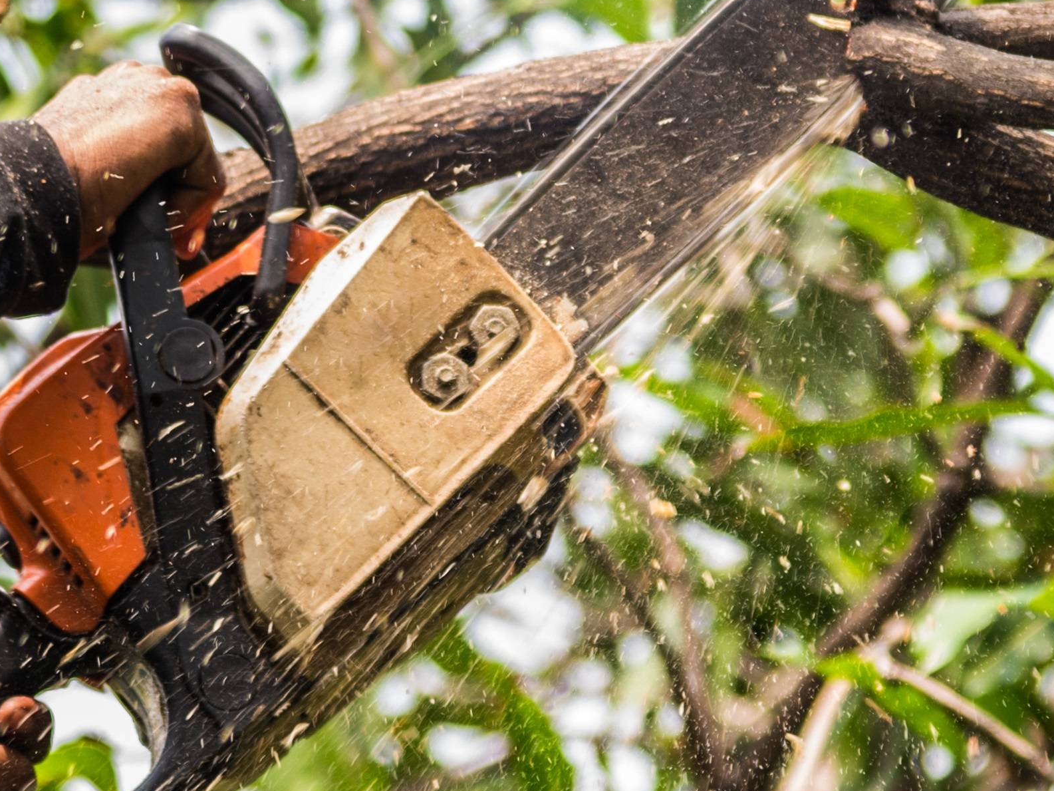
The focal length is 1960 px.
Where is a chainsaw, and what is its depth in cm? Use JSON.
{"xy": [356, 398], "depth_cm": 85.3}
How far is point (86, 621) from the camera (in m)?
0.888
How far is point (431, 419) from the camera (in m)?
0.858
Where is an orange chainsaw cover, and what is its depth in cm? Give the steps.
Position in the image: (62, 478)
Edges: (56, 344), (69, 632)
Size in pixels = √((69 − 56)² + (632 − 344)²) = 288 px
Real size ≈ 12.9 cm
Depth = focal length × real size / size in pixels = 1960 × 12.9 / 288 = 87.8 cm
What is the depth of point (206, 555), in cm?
86.2
